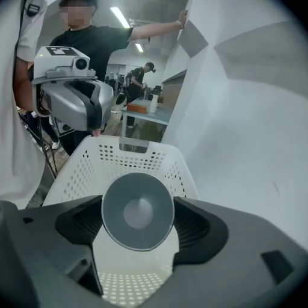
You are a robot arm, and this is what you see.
Operator: Which one is farther, camera-wise: the grey cup @ (138, 210) or the white perforated basket @ (128, 157)?
[A] the white perforated basket
[B] the grey cup
Robot: [A]
Operator: Which one is farther, camera-wise: the spot at pixel (151, 132) or the spot at pixel (114, 141)?
[A] the spot at pixel (114, 141)
[B] the spot at pixel (151, 132)
Robot: [B]
Operator: Which one is farther, camera-wise: the spot at pixel (157, 86) or the spot at pixel (187, 191)?
[A] the spot at pixel (187, 191)
[B] the spot at pixel (157, 86)
Robot: [B]
